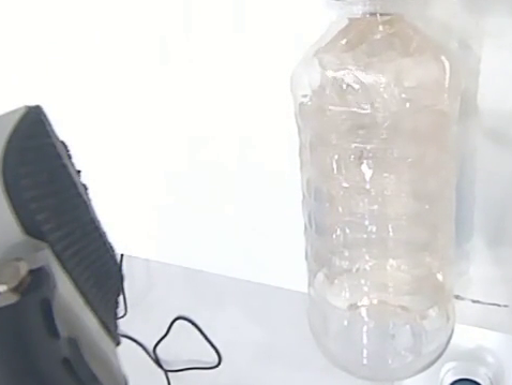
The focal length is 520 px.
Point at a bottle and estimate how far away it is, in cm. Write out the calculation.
Location: (377, 93)
Endpoints: (301, 163), (457, 153)
Apparent size = sqrt((457 - 301)^2 + (163 - 153)^2) = 156 px
Actual size ≈ 6.3 cm
Distance = focal length * actual size / apparent size = 520 * 6.3 / 156 = 21.0 cm
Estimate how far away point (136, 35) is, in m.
0.258
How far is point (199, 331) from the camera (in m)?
1.208
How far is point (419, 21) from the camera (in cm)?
22.0
